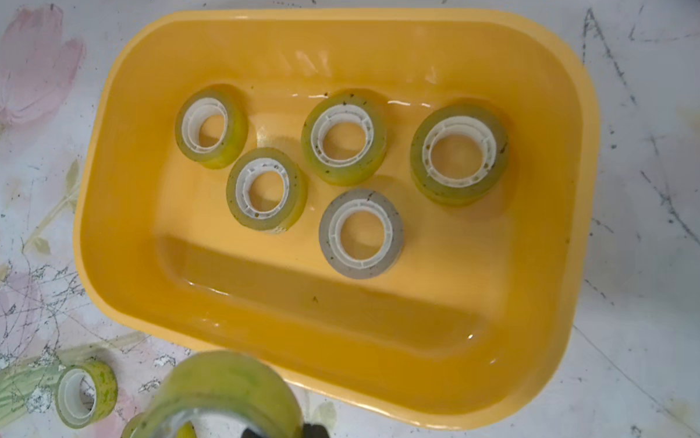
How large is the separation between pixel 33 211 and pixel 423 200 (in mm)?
311

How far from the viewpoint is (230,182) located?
0.240 m

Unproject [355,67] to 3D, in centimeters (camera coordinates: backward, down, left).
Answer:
(-23.1, -8.1, -0.1)

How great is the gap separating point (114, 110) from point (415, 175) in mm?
181

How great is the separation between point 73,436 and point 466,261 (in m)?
0.297

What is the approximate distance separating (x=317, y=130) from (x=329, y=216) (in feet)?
0.170

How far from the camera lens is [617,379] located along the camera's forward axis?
21.7cm

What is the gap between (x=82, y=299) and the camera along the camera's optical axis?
10.64 inches

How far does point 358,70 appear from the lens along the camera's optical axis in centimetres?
23.2

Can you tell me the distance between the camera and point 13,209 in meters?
0.292

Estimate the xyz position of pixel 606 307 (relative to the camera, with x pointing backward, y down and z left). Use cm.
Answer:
(-22.2, 4.2, -12.4)

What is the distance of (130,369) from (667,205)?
32.9 centimetres

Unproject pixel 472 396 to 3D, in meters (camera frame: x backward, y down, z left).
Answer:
(-0.179, 0.071, -0.050)

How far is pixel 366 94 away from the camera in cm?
24.9

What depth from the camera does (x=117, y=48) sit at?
29.7 cm

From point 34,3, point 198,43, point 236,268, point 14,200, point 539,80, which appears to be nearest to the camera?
point 539,80

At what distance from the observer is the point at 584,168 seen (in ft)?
0.559

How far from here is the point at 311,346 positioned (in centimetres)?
22.3

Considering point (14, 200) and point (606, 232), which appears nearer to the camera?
point (606, 232)

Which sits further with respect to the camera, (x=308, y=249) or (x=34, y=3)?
(x=34, y=3)

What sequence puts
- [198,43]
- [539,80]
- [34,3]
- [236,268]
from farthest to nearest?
[34,3] → [236,268] → [198,43] → [539,80]

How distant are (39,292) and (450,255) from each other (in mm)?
311

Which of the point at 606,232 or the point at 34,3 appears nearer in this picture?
the point at 606,232
